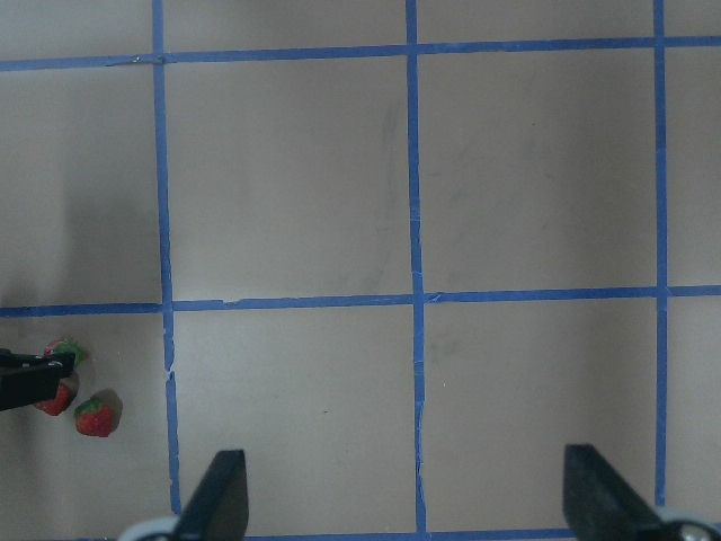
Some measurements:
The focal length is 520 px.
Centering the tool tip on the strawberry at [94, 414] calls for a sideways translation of 10.4 in to the left.
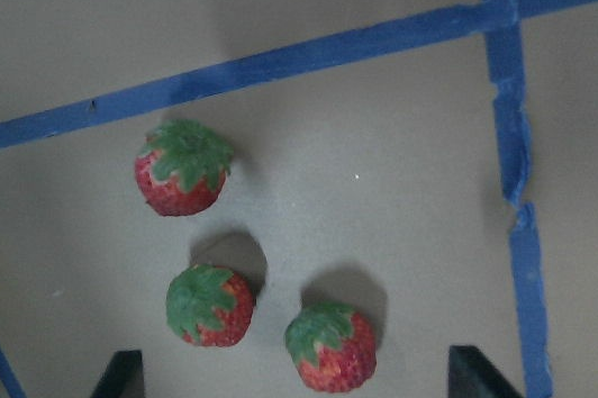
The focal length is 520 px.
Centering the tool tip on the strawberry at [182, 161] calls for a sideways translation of 1.4 in to the left.
